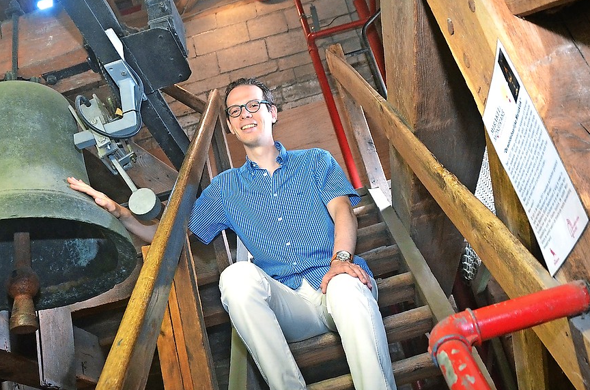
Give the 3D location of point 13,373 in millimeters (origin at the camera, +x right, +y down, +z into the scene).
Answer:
(-1584, 1008, 3013)

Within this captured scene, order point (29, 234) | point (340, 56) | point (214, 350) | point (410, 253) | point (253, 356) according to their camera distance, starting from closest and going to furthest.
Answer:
point (29, 234)
point (253, 356)
point (410, 253)
point (214, 350)
point (340, 56)

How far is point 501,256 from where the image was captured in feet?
4.56

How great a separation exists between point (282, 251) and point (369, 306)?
1.96 ft

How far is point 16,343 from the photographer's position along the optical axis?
2.96 meters

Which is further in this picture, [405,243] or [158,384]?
[158,384]

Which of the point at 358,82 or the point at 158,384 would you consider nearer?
the point at 358,82

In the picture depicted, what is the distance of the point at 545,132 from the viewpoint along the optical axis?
1040 millimetres

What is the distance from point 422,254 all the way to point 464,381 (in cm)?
195

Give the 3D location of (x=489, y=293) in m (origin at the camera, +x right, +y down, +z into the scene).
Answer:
(1.26, 0.64, 3.49)

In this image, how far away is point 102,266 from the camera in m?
2.12

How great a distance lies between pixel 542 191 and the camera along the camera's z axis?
44.6 inches

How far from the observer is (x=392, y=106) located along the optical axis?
7.72 feet

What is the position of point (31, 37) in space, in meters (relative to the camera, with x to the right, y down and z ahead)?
(-1.14, -0.68, 2.32)

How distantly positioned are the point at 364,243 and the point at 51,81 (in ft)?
5.80

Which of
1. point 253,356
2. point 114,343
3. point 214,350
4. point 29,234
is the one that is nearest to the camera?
point 114,343

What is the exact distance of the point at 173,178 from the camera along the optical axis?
11.6 feet

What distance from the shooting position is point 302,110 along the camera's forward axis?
16.5 feet

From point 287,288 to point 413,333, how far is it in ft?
1.99

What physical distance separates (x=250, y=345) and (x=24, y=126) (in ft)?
3.75

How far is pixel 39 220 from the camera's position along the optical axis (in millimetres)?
2141

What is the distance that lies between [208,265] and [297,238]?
2.58 ft

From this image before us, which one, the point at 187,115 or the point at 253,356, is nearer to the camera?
the point at 253,356
